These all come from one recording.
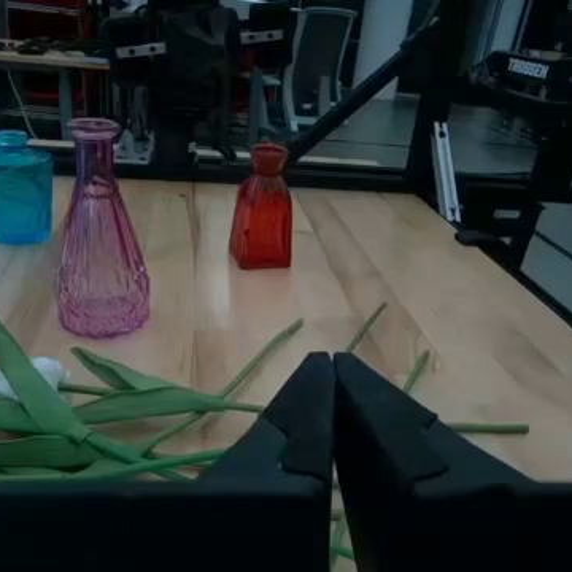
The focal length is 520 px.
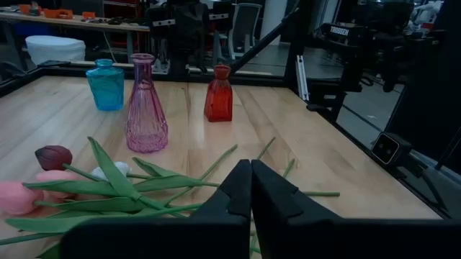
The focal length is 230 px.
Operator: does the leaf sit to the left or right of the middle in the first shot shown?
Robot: left
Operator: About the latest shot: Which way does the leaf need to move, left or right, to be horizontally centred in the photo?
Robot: right
